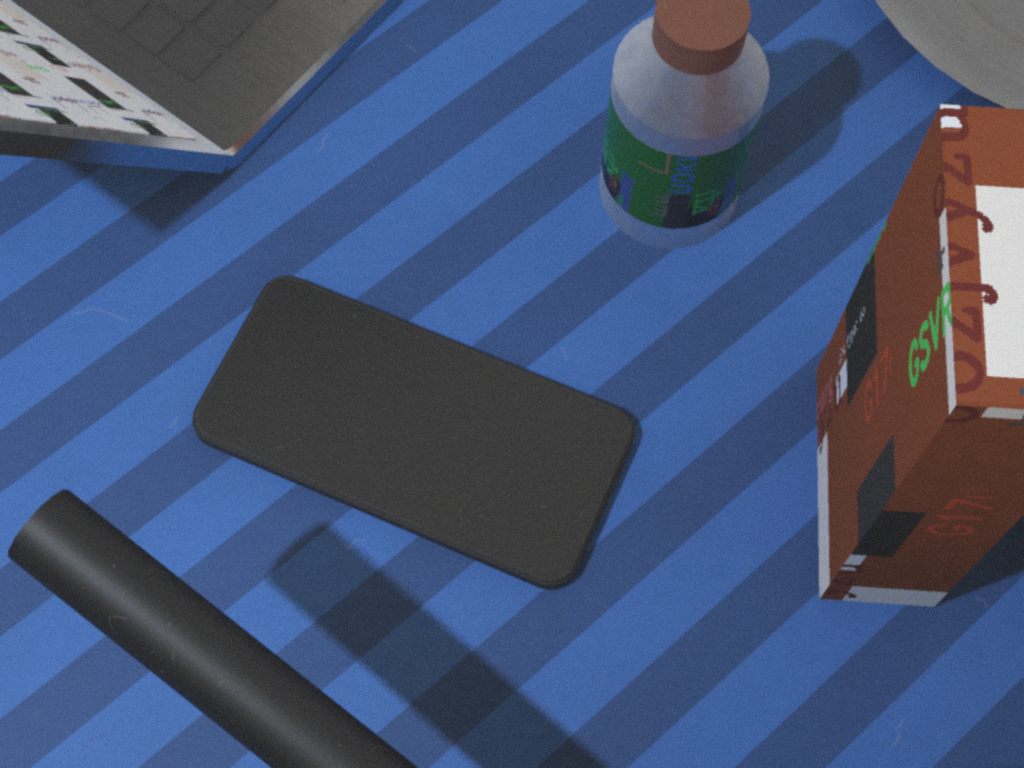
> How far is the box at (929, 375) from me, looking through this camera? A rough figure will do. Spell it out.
thirty-nine centimetres
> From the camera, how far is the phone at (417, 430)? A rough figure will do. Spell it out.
fifty-three centimetres
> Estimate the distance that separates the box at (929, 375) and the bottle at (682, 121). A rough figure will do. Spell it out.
fifteen centimetres
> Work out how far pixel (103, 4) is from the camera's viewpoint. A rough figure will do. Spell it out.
sixty centimetres
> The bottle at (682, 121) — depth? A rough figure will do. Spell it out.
fifty centimetres
